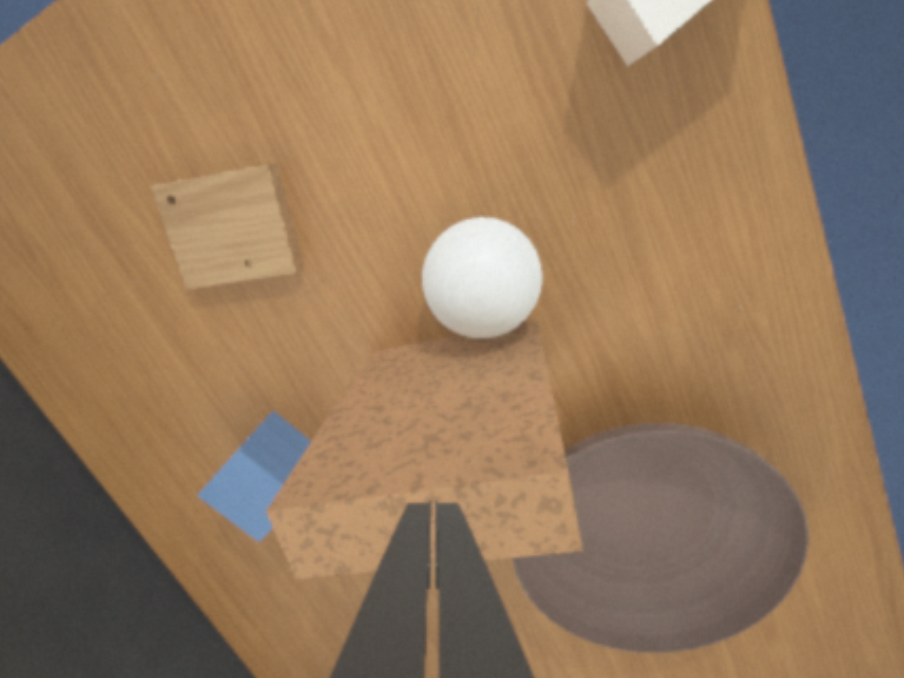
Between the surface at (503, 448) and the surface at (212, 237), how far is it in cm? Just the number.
23.3
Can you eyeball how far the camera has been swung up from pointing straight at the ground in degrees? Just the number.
21
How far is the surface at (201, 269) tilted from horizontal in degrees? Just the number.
0
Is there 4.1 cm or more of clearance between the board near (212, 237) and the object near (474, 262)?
Yes
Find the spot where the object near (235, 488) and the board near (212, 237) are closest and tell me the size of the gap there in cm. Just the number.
10.0
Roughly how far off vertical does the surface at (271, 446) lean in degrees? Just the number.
0
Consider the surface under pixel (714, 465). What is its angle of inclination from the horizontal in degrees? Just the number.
31
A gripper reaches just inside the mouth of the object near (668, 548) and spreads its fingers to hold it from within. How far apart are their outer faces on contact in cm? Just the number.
17.7
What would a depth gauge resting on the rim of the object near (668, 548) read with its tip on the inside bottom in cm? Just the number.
4.2
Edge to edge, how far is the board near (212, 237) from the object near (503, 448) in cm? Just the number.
7.0
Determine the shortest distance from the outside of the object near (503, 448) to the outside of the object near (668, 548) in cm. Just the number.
3.8
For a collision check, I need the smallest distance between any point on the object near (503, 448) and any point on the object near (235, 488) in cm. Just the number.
7.0
